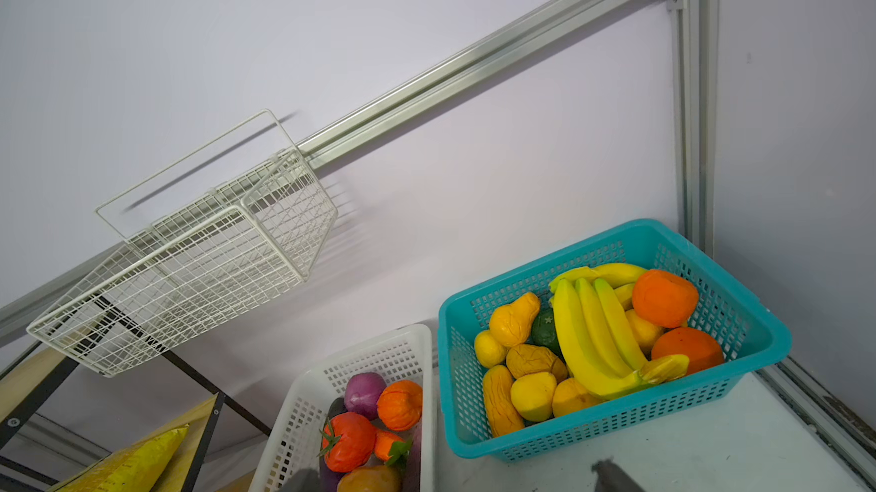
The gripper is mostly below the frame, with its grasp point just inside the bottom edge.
Prompt: How far should you strafe to line up with the tomato located at (x=349, y=440)? Reply in plain English.
Response: Close to 13.6 cm left.

Prompt: 40 cm forward along the gripper axis — would that still leave it short of the tomato located at (x=349, y=440)?
Response: No

